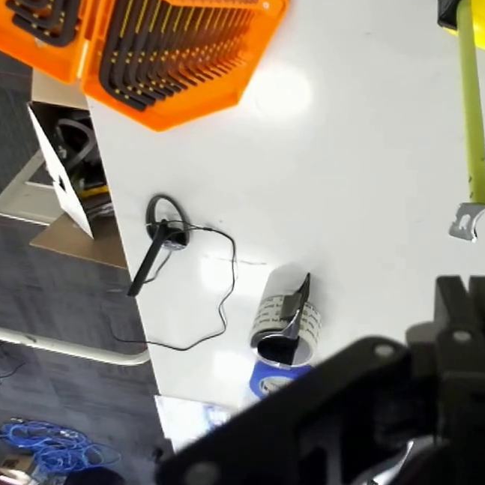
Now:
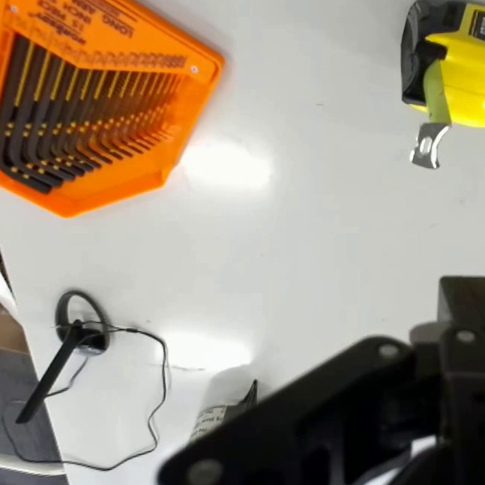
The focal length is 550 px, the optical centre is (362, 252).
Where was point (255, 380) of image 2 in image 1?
[308, 273]
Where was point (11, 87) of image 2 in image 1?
[117, 21]
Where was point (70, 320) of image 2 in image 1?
[158, 219]
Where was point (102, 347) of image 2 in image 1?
[183, 243]
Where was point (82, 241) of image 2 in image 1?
[169, 152]
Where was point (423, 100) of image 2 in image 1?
[455, 24]
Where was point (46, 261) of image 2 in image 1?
[138, 169]
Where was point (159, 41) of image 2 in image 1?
out of view
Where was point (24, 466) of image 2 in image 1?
[103, 357]
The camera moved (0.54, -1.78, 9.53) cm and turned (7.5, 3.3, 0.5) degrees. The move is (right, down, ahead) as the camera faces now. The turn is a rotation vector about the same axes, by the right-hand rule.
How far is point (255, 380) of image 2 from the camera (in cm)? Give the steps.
In image 1: (308, 273)
Lens distortion: small
Without the rotation = (308, 273) rotated by (-7.5, -3.3, -0.5) degrees = (275, 347)
Disparity in y = 347 − 380 = -33 px
Pixels from centre = 347 − 252 = 95 px
Depth = (focal length × move down − pixels from centre × move ahead) ÷ disparity = (550 × (-1.78) − 95 × 9.53) ÷ (-33) = (-979 − 905.35) ÷ (-33) = -1884.35 ÷ (-33) = 57.1 cm
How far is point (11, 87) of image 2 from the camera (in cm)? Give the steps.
In image 1: (117, 21)
Lens distortion: small
Without the rotation = (117, 21) rotated by (-7.5, -3.3, -0.5) degrees = (88, 99)
Disparity in x = 88 − 11 = 77 px
Pixels from centre = 88 − 362 = -274 px
Depth = (focal length × move right − pixels from centre × move ahead) ÷ disparity = (550 × 0.54 − (-274) × 9.53) ÷ 77 = (297 − (-2611.22)) ÷ 77 = 2908.22 ÷ 77 = 37.8 cm
